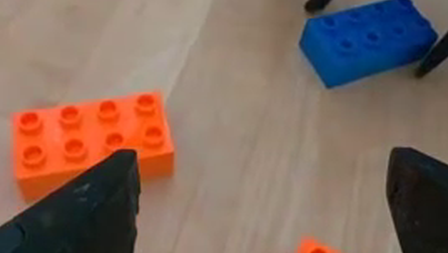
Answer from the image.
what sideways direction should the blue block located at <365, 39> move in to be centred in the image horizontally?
left

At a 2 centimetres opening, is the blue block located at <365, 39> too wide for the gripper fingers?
Yes

